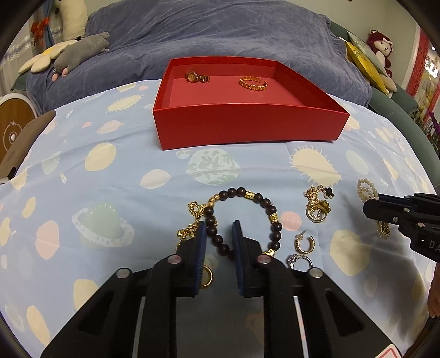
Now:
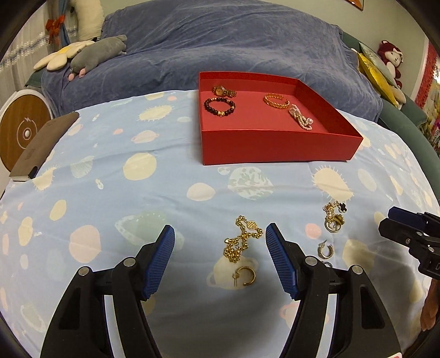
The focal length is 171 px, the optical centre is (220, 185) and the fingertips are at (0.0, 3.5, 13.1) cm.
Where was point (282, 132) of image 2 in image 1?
[249, 106]
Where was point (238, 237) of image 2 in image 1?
[190, 226]
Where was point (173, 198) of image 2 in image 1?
[126, 187]
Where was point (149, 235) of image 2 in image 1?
[100, 228]
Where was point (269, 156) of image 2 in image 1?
[237, 136]
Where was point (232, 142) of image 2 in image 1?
[189, 121]
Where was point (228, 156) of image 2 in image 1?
[189, 137]
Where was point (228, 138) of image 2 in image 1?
[183, 116]
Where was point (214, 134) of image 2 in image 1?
[168, 113]
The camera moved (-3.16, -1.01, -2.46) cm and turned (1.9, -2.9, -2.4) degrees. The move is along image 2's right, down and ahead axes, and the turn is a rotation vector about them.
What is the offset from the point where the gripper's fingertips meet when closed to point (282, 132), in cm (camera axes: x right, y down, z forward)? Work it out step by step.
Match in image 1: (249, 106)
Lens distortion: too large to triangulate
Depth by eye ≈ 17.0 cm
Right of the camera ≈ 6.7 cm
Down from the camera ≈ -5.6 cm
Offset = (right, down, depth) - fingertips = (6.7, -5.6, 17.0) - (0.0, 3.5, 13.1) = (6.7, -9.1, 3.9) cm
Would closing now pinch that exact spot? no
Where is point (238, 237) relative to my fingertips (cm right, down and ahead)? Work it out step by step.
Match in image 1: (190, 226)
Lens distortion: small
With the camera's turn undone = (190, 226) rotated by (-1.9, 2.9, 2.4) degrees = (197, 231)
Parallax in x = 197 - 238 = -41 px
Pixels from centre = 197 - 220 = -23 px
Depth = (focal length * move right - pixels from centre * move ahead) / parallax = (171 * (-3.16) - (-23) * (-2.46)) / (-41) = (-540.36 - 56.58) / (-41) = -596.94 / (-41) = 14.6 cm
Right of the camera ≈ 1.6 cm
Down from the camera ≈ 4.6 cm
Offset = (right, down, depth) - fingertips = (1.6, 4.6, 14.6) - (0.0, 3.5, 13.1) = (1.6, 1.1, 1.5) cm
Would closing now pinch that exact spot? maybe
